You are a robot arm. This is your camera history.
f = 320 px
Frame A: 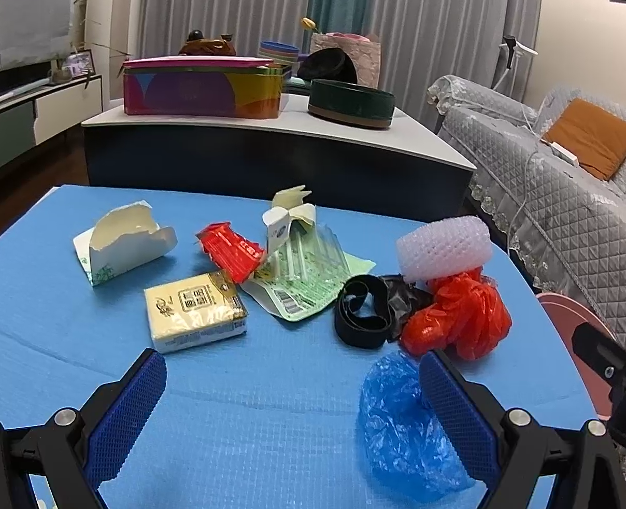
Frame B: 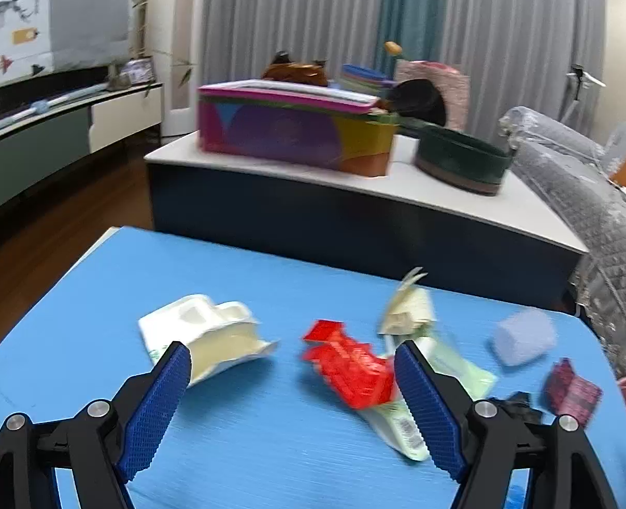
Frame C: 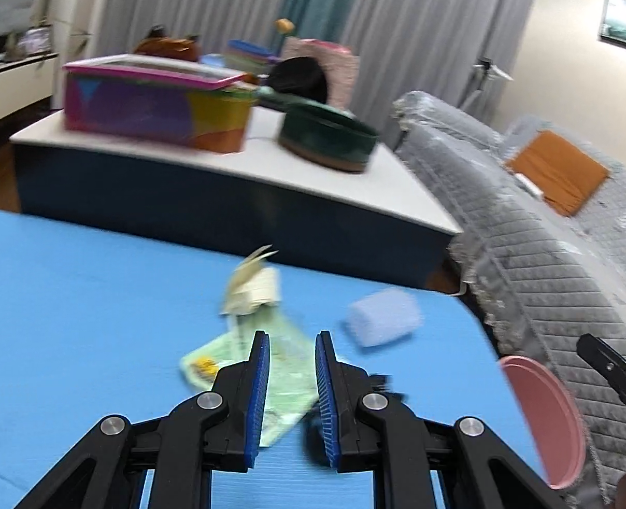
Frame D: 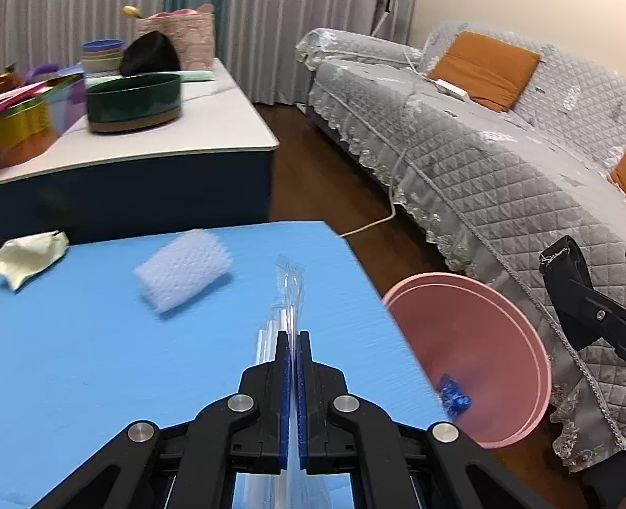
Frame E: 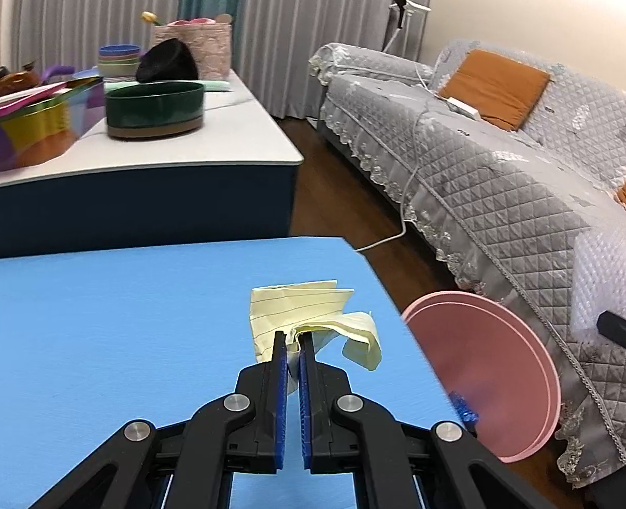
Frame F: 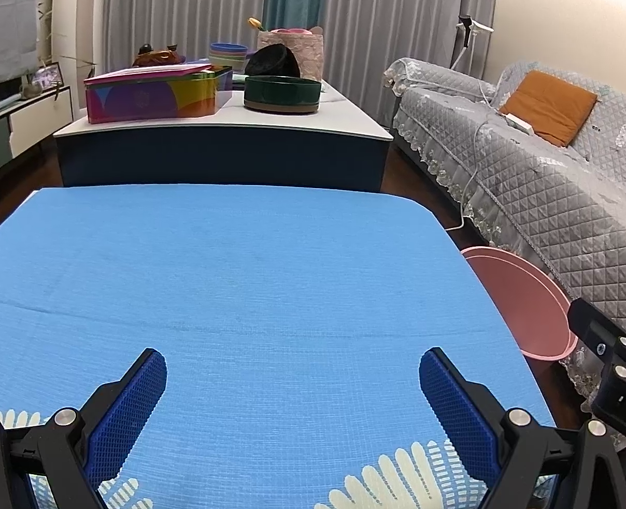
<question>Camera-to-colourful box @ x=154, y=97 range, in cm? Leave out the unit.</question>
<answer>43.0</answer>
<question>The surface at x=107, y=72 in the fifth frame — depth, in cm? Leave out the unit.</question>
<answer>58.9</answer>
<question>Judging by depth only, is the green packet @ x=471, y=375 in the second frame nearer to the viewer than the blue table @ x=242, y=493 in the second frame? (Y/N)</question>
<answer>N</answer>
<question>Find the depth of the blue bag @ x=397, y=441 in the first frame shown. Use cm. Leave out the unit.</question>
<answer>16.8</answer>
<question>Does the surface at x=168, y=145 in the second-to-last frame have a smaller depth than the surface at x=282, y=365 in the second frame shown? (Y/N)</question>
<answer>N</answer>
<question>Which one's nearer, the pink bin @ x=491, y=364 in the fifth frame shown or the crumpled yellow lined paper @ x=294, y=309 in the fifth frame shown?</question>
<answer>crumpled yellow lined paper</answer>
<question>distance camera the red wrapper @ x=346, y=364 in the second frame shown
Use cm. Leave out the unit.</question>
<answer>23.9</answer>
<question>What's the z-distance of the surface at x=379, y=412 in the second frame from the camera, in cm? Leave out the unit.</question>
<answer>21.4</answer>
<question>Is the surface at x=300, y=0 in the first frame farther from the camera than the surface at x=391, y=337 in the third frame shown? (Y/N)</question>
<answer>Y</answer>
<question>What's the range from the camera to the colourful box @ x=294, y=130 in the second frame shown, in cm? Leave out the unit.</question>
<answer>34.3</answer>
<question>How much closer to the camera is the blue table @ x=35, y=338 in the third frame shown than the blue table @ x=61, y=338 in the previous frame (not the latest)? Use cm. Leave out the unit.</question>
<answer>2.9</answer>
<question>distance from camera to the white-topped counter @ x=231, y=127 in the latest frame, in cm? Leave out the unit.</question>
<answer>44.8</answer>
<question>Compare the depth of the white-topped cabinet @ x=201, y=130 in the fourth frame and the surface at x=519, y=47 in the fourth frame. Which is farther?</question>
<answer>surface at x=519, y=47 in the fourth frame</answer>
